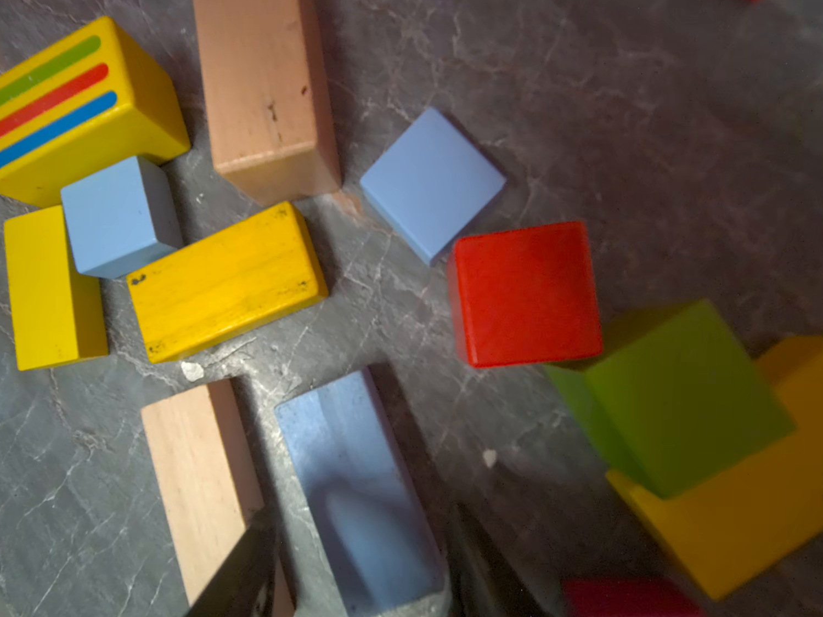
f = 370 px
Query: Pushing the flat blue block at (430,182) in a straight line until it touches the blue cube at (117,217): which way does the flat blue block at (430,182) travel in the camera's view, right or left?
Result: Left.
Query: Which way, left or right, should the view swing so the shot moves off the long blue block at (340,448) and onto the pale wooden block at (197,470)?
Result: Left.
Query: With y growing downward, would a filter keeping objects whose y is smaller than the y of the green block at (681,397) keep the blue cube at (117,217)?
Result: Yes.
Query: If I rotate the picture 270 degrees clockwise, is the gripper below or above the big yellow block at (778,499)?
Result: Below.
Query: Looking from the camera, where would a wedge on the striped yellow block at (66,112) stop it from drifting sideways into the long blue block at (340,448), left or right?
Result: Right.
Query: Would the blue cube at (117,217) have to shift left in the image to move horizontally toward the flat blue block at (430,182)?
Result: No.
